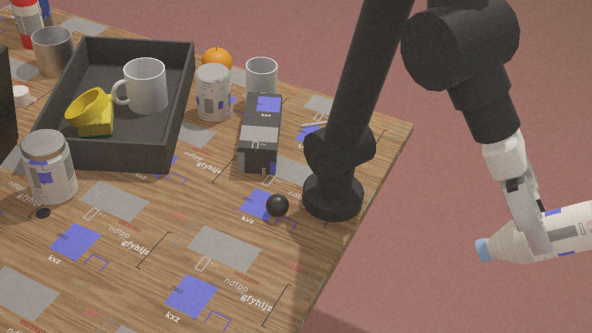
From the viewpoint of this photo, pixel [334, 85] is 2.59 m away.
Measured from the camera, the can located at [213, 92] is 1.27 m away.
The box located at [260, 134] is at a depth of 1.20 m.
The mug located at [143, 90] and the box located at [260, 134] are 0.28 m apart.
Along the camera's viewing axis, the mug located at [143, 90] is 1.29 m out.
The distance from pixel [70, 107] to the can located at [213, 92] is 0.29 m.
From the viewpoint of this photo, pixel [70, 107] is 1.24 m away.
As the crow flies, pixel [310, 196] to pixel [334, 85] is 1.52 m.
